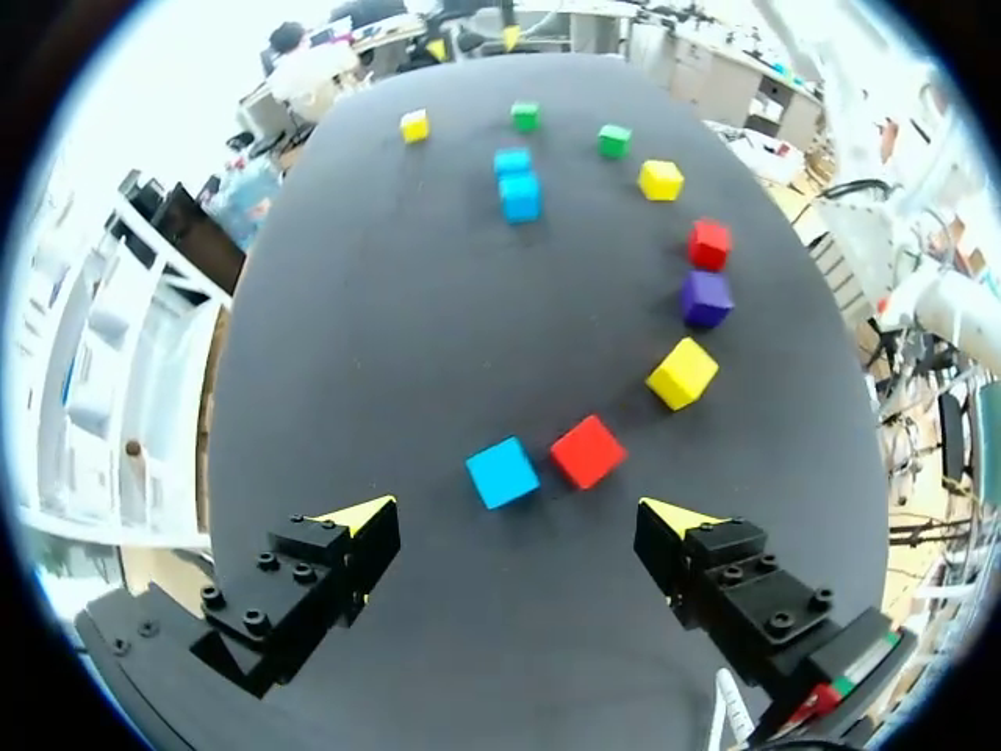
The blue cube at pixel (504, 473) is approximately three centimetres in width.
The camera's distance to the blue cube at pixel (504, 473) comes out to seventeen centimetres.
